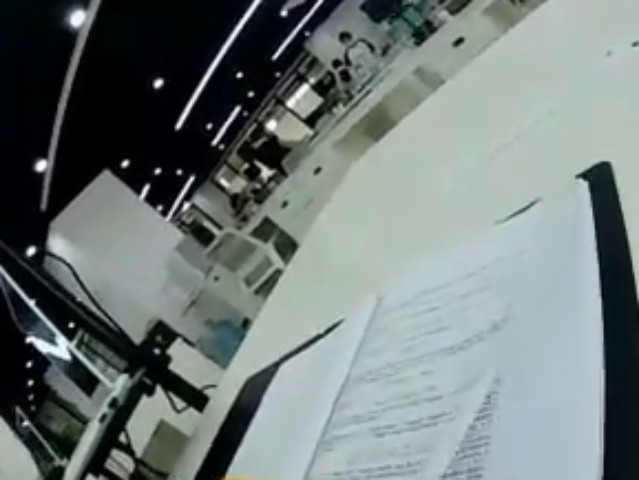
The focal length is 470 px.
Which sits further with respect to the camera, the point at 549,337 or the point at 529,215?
the point at 529,215

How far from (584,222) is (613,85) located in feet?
0.566

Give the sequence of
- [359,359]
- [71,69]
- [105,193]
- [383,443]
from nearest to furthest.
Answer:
[383,443]
[359,359]
[71,69]
[105,193]

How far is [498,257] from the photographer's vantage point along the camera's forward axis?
258 mm

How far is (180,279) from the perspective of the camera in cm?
408.7

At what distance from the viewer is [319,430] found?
289 millimetres

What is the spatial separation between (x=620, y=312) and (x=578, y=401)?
4.4cm

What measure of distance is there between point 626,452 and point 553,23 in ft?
2.283

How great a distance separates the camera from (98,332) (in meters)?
0.701

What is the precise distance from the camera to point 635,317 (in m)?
0.148

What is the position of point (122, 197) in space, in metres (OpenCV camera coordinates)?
(-2.150, -0.510, 4.802)

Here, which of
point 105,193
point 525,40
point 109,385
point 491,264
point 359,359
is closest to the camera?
point 491,264

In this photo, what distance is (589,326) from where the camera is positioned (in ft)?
0.526

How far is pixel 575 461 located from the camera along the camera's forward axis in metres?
0.119

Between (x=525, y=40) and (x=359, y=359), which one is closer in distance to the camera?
(x=359, y=359)

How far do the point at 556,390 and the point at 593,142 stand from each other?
0.647 ft

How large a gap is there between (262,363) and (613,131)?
478 millimetres

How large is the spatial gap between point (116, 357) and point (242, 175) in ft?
15.740

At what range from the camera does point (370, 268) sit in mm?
473

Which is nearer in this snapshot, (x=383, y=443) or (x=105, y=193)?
(x=383, y=443)

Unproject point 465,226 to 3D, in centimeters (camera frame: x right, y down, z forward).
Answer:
(11.2, -1.2, 34.9)

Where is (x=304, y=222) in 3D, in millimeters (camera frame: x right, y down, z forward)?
(-99, -115, 3003)

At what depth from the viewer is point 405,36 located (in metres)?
5.283
